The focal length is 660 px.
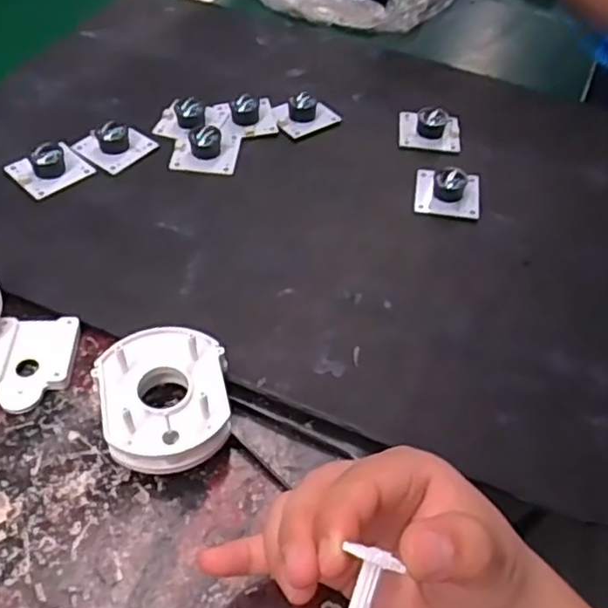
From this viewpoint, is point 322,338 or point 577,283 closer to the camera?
point 322,338

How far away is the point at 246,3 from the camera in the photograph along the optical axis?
0.64 meters

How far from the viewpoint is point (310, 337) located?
367 millimetres

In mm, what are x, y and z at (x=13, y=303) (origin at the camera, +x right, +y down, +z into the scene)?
(-161, -1, 369)

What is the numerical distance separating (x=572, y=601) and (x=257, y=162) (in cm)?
32.4

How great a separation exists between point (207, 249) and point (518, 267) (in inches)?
7.67

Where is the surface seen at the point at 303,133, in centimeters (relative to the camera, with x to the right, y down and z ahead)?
(-0.1, -12.5, 48.5)

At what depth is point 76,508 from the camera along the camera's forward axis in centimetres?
30.4

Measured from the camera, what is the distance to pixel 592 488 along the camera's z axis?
318 mm

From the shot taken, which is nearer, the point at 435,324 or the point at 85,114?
the point at 435,324

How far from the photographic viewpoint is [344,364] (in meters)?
0.36

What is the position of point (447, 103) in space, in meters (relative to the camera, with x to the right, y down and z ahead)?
(0.115, -0.160, 0.526)

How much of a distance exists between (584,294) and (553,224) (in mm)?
55

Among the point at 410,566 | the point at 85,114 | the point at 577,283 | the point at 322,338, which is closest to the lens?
the point at 410,566

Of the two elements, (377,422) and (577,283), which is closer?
(377,422)

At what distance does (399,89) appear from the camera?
535 mm

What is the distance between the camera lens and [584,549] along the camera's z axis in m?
1.10

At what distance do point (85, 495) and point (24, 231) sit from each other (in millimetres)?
178

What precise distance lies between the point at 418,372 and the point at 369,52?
32.7 centimetres

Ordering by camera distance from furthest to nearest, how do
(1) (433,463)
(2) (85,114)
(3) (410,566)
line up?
(2) (85,114)
(1) (433,463)
(3) (410,566)

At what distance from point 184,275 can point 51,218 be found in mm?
97

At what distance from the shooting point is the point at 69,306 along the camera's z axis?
1.212 ft

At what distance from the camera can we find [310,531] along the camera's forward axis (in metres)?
0.22
